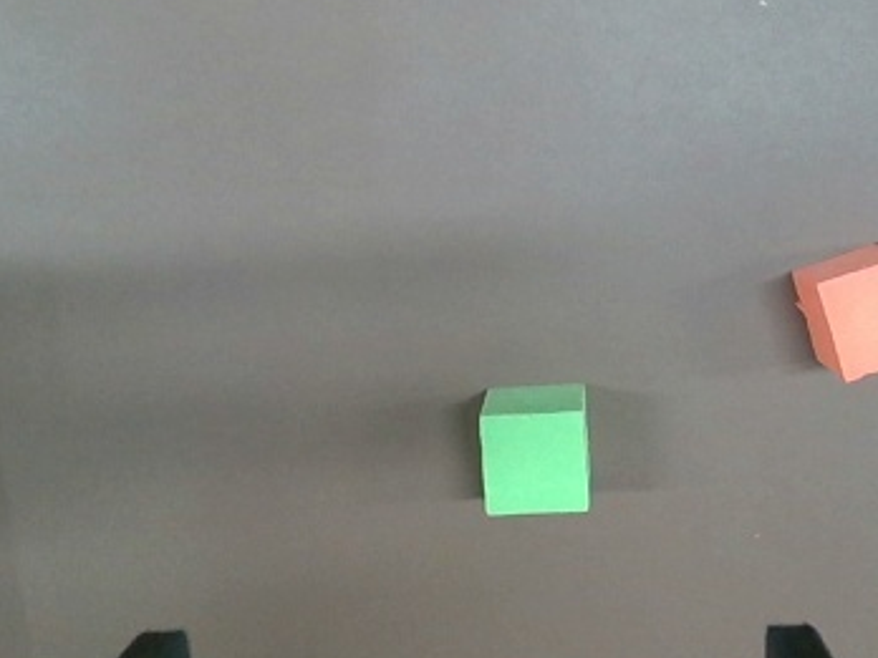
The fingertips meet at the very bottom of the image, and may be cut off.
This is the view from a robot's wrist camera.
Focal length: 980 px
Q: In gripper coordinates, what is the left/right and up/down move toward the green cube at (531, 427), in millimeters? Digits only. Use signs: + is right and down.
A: (6, 64)
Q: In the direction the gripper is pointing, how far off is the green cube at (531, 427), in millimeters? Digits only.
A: 381
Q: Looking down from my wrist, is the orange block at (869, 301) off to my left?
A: no
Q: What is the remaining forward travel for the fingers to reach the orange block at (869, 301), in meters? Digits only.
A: 0.37
